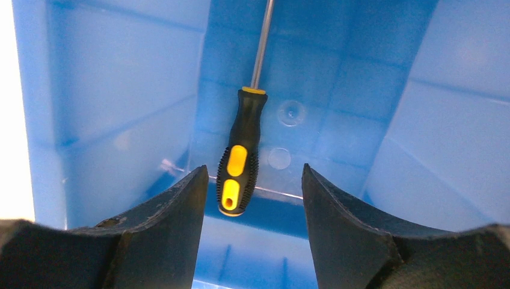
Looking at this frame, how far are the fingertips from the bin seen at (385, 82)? ~9.7 cm.
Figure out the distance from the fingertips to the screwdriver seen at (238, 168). ~1.6 cm.
